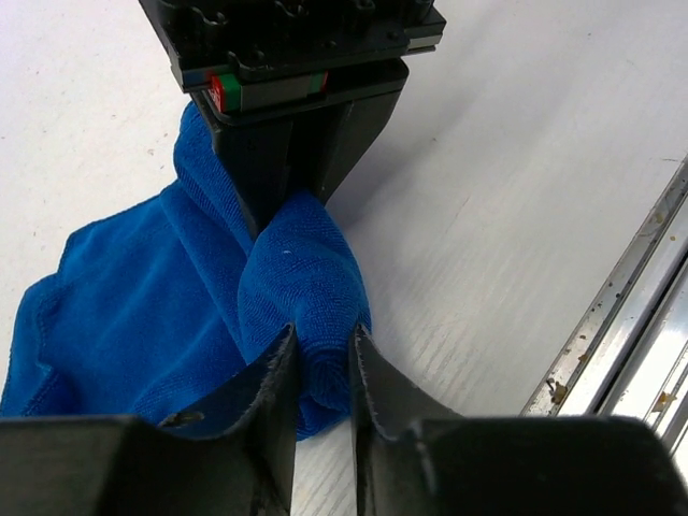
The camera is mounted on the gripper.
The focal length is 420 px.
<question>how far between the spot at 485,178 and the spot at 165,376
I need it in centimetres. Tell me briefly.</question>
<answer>The spot at 485,178 and the spot at 165,376 are 16.8 centimetres apart.</answer>
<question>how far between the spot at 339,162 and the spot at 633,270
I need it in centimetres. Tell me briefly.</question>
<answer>The spot at 339,162 and the spot at 633,270 are 11.7 centimetres apart.</answer>
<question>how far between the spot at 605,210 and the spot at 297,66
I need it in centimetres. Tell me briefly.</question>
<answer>The spot at 605,210 and the spot at 297,66 are 13.6 centimetres apart.</answer>
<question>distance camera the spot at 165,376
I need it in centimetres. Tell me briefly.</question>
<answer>Along the camera's viewing axis, the spot at 165,376 is 18.1 centimetres out.</answer>
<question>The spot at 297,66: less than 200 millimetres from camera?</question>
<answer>yes</answer>
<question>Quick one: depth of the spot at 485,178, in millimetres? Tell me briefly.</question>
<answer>Seen from the camera, the spot at 485,178 lies at a depth of 191 millimetres.</answer>
